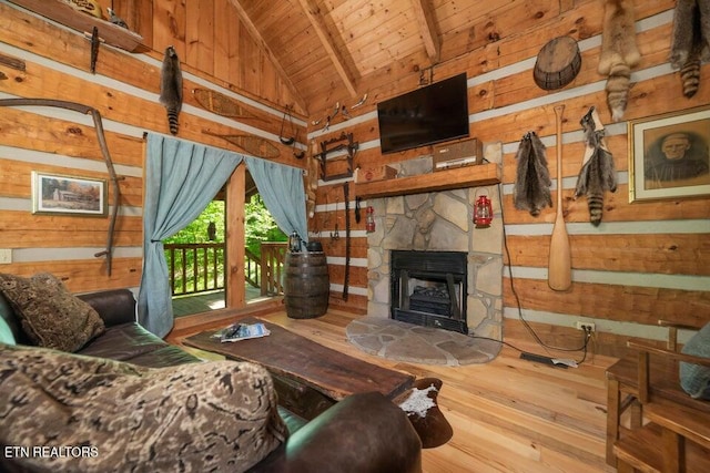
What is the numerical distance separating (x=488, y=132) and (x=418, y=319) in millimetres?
2010

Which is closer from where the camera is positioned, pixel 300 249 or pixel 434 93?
pixel 434 93

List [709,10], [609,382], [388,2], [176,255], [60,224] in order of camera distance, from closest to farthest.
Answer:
[609,382] → [709,10] → [60,224] → [388,2] → [176,255]

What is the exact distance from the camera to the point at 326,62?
12.0 feet

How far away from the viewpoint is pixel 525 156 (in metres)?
2.43

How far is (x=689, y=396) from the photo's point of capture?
1010mm

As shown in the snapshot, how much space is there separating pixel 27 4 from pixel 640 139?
468cm

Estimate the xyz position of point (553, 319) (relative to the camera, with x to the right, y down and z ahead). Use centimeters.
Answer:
(166, 70, 235)

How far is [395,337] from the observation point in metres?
2.64

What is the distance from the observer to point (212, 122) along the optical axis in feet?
10.6

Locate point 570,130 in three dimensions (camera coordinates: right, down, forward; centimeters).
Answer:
(176, -87, 229)

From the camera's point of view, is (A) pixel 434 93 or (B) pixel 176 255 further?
(B) pixel 176 255

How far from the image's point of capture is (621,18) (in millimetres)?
2045

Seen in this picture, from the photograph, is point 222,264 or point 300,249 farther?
point 222,264

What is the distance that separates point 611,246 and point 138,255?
4.08m

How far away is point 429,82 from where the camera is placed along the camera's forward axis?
304 cm

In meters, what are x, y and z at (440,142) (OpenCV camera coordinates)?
(0.91, -0.99, 2.96)

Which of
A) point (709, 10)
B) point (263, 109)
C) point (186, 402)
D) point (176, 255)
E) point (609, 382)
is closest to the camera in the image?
point (186, 402)

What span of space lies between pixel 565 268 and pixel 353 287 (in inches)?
89.3

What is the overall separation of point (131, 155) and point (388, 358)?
2.99 meters

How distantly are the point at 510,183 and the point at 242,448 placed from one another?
2.75 metres

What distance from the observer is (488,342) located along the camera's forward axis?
2494 mm

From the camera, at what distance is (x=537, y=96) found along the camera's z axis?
8.04ft
